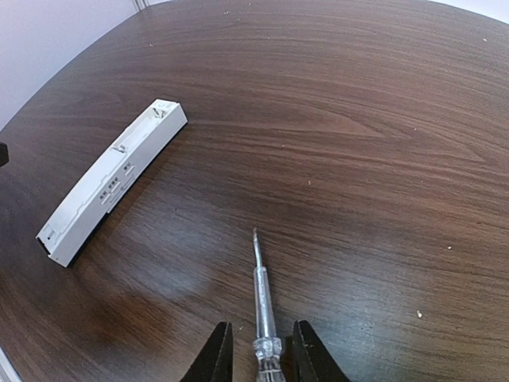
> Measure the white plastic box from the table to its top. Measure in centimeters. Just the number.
2.3
